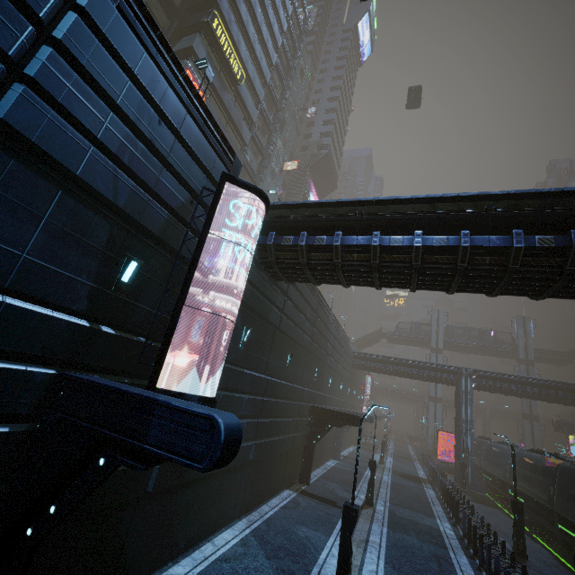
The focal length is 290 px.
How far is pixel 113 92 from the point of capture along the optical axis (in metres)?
5.86

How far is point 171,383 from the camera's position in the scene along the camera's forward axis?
322 inches

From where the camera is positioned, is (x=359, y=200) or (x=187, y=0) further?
(x=187, y=0)

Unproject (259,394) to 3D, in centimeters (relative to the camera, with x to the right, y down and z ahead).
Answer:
(-132, 501, 1342)

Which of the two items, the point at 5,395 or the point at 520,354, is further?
the point at 520,354

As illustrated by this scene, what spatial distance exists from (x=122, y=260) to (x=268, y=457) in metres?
12.9

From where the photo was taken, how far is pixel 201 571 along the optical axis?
855cm

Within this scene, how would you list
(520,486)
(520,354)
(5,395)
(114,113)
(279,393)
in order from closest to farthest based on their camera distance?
1. (5,395)
2. (114,113)
3. (279,393)
4. (520,486)
5. (520,354)

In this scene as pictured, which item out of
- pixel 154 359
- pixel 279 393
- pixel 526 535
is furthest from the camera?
pixel 526 535

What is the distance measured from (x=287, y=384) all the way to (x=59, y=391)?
12168mm

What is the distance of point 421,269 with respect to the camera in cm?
980

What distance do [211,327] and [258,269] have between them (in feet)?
11.3

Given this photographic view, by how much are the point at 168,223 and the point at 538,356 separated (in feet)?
219

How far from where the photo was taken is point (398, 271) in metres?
10.4

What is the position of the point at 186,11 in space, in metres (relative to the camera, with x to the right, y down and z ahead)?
(-8.45, -23.09, 24.03)

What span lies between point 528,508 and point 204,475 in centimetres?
2411

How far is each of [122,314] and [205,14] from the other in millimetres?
26792

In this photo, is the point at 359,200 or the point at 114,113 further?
the point at 359,200

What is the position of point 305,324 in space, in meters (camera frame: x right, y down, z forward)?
(1.19, 2.41, 18.55)

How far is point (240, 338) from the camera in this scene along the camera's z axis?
1152 centimetres

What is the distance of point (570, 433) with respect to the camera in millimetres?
39125

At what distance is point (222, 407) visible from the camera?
10.3 m

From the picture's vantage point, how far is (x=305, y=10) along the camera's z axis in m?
43.2
